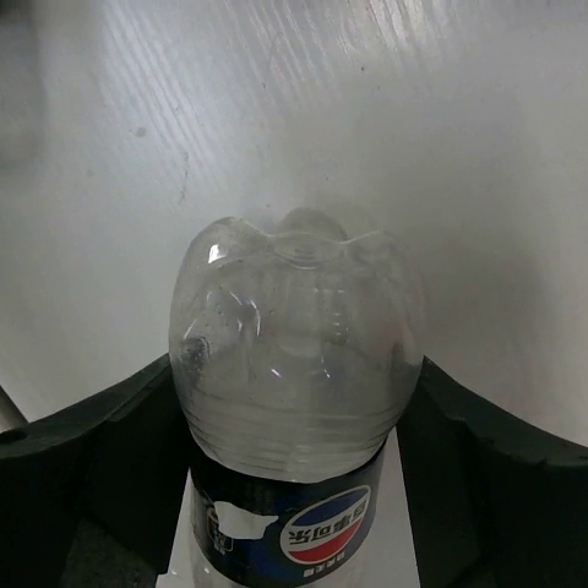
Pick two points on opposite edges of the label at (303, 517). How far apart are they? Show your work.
Physical size: about 5.0 cm
Edge pixels: (194, 519), (373, 517)
Size in pixels = sqrt((373 - 194)^2 + (519 - 517)^2) = 179 px
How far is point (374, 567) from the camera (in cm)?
19.8
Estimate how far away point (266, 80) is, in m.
0.13
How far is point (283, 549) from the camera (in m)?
0.12
